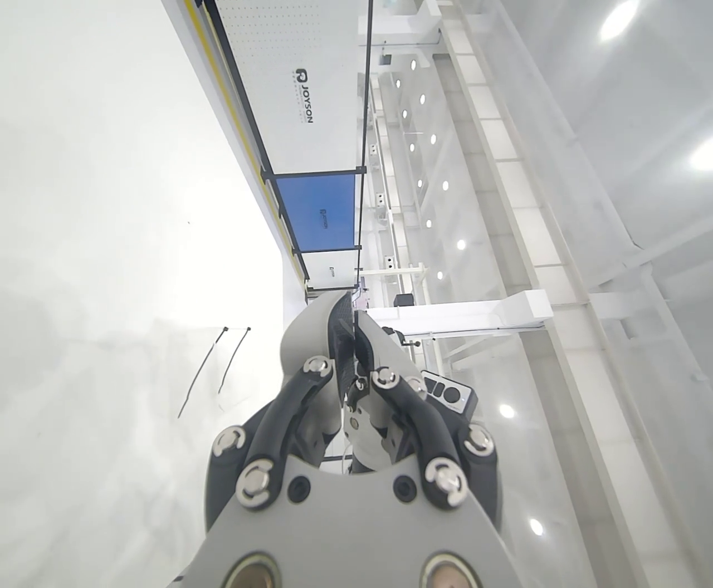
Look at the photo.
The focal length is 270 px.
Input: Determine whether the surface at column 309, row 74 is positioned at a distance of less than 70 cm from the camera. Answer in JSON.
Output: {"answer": false}
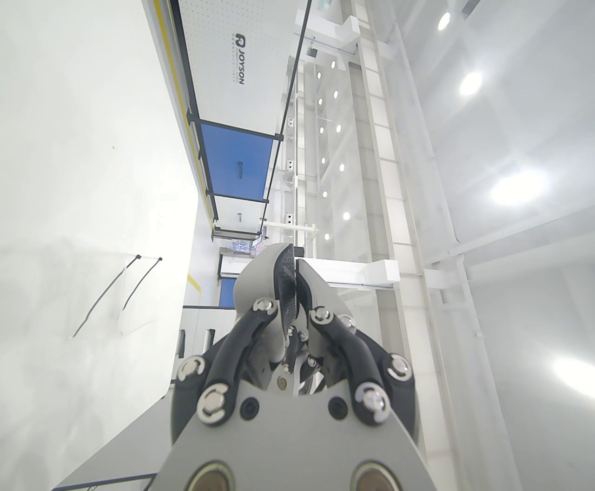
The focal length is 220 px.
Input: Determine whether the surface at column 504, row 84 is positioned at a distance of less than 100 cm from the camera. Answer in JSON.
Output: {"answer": false}
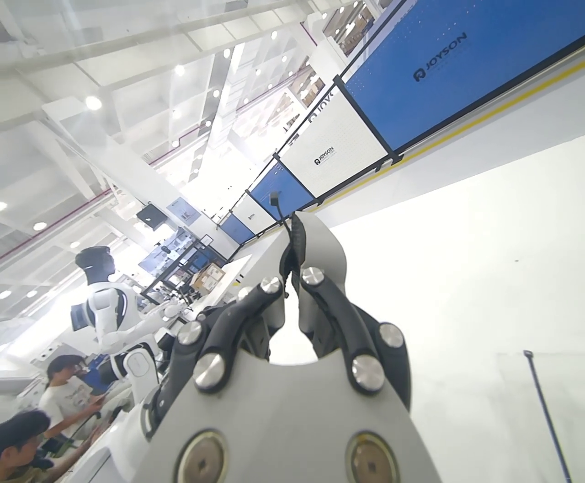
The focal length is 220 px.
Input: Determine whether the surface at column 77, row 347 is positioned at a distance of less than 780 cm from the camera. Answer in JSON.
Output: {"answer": true}
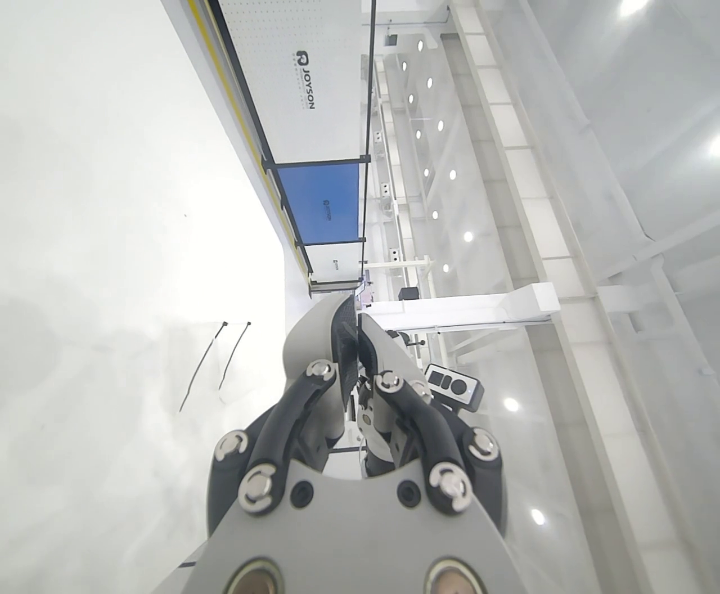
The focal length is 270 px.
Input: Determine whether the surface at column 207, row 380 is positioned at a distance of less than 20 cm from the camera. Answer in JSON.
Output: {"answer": false}
